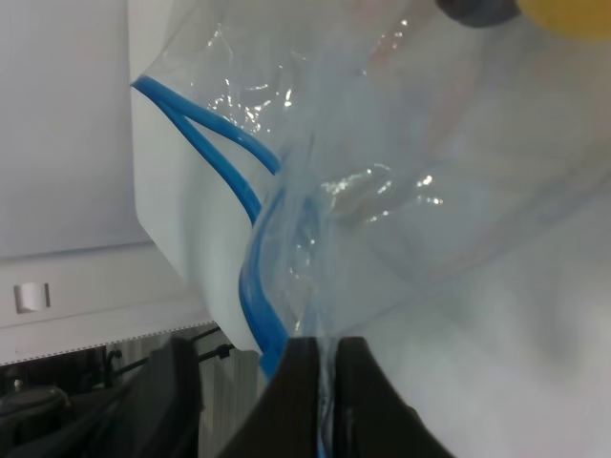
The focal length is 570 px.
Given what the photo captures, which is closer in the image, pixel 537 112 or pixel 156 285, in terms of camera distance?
pixel 537 112

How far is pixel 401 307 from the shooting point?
13.15 inches

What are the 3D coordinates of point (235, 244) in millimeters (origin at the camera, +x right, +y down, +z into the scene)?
(-67, 12, 562)

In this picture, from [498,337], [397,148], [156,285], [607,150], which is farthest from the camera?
[156,285]

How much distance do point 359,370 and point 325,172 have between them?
29.4cm

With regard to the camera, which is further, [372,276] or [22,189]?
[22,189]

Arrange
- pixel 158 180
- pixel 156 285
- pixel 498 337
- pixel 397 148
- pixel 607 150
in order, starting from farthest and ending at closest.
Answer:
pixel 156 285 → pixel 158 180 → pixel 397 148 → pixel 498 337 → pixel 607 150

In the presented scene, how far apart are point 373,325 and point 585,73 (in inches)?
7.63

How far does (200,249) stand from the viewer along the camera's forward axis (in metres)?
0.659

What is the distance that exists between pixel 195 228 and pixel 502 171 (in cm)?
46.1

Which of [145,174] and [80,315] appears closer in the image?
[145,174]

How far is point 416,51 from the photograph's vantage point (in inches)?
12.00

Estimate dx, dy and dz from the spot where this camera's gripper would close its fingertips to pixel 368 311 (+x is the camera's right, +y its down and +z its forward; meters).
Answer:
(0.035, 0.019, 0.237)

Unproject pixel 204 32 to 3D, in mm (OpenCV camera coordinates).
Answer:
(-97, -196, 569)

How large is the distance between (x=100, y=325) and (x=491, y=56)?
1.424m

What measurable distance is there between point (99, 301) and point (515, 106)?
54.06 inches

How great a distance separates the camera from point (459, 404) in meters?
0.302

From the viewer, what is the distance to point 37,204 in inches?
36.72

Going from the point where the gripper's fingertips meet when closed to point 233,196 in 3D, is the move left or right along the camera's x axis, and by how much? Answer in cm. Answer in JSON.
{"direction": "left", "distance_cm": 7.2}

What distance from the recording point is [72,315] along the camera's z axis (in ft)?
4.882

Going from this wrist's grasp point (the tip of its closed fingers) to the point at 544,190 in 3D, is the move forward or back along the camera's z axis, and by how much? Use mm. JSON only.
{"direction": "forward", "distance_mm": 121}

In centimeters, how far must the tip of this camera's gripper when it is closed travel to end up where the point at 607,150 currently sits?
15.6

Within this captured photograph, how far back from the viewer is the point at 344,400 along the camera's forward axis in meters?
0.096

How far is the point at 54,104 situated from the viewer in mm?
857

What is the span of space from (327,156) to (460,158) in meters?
0.121

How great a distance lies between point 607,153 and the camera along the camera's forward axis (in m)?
0.214

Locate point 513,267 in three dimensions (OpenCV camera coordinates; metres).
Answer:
(0.094, 0.016, 0.259)
